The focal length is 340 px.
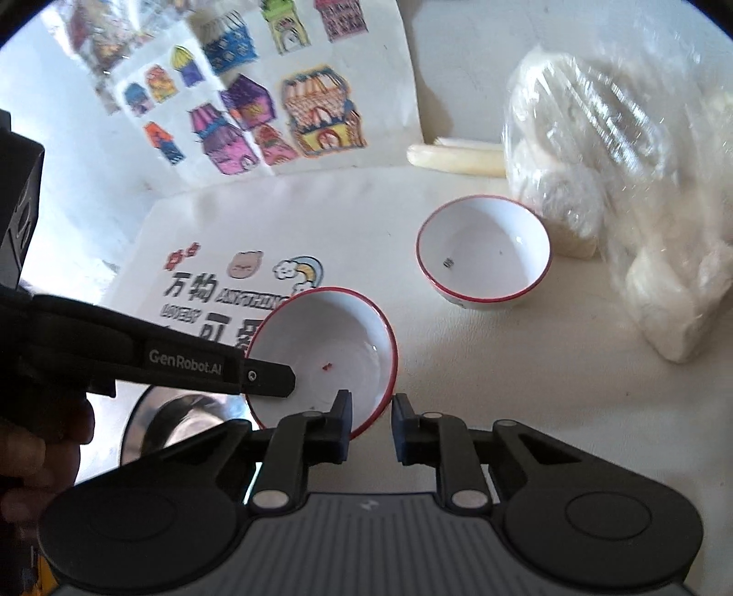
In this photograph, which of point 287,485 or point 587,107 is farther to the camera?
point 587,107

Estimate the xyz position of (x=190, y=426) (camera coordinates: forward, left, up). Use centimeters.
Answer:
(22.8, 13.9, -8.3)

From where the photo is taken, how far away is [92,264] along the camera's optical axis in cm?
85.2

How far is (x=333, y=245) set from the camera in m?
0.29

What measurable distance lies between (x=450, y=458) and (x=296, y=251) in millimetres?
259

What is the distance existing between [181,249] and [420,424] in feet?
1.25

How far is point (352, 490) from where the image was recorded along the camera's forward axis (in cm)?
18.9

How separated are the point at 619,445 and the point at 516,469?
0.15 meters

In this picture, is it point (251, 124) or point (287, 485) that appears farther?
point (251, 124)

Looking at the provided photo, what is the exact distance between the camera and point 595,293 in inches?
7.82

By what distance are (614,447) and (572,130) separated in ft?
0.59

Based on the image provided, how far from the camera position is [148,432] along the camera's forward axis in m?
0.23

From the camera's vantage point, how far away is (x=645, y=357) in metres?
0.17

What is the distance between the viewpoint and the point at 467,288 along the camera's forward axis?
0.23 metres

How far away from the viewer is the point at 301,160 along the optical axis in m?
0.35

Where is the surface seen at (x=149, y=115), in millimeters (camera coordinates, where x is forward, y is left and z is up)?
(309, 282, 260)

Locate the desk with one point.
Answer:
(481, 367)

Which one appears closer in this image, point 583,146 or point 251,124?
point 583,146

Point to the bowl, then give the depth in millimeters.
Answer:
[484, 257], 234 millimeters
